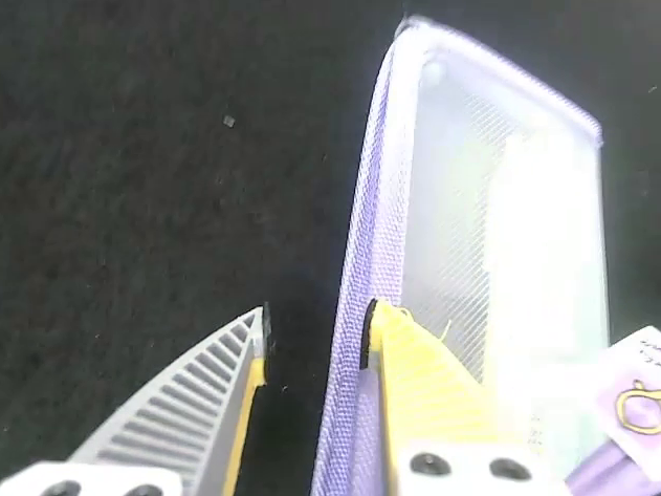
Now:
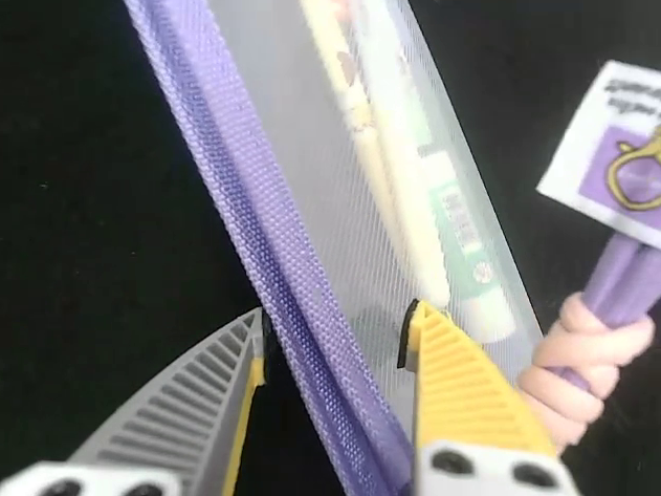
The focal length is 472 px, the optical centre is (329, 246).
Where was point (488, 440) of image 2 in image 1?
on the gripper
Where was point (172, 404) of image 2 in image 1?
on the gripper
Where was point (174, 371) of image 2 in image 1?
on the gripper
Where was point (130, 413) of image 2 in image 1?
on the gripper
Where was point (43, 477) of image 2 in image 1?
on the gripper
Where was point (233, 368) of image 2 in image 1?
on the gripper
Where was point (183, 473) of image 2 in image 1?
on the gripper
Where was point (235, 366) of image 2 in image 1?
on the gripper
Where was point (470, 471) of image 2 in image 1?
on the gripper
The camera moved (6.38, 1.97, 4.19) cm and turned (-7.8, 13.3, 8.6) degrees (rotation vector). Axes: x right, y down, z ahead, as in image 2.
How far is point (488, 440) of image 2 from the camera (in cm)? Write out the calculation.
Same point in image 1: it moves with the camera, so can't triangulate
Depth ≈ 8.7 cm
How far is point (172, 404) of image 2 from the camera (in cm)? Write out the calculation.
Same point in image 1: it moves with the camera, so can't triangulate
Depth ≈ 9.5 cm
